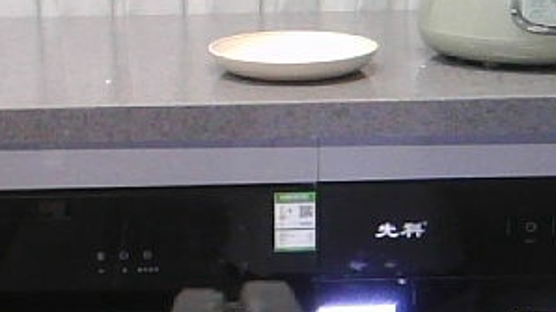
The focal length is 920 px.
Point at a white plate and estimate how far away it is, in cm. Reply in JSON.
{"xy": [277, 66], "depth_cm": 98.2}
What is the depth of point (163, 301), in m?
0.978
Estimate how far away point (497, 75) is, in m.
1.005
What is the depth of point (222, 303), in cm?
11.1
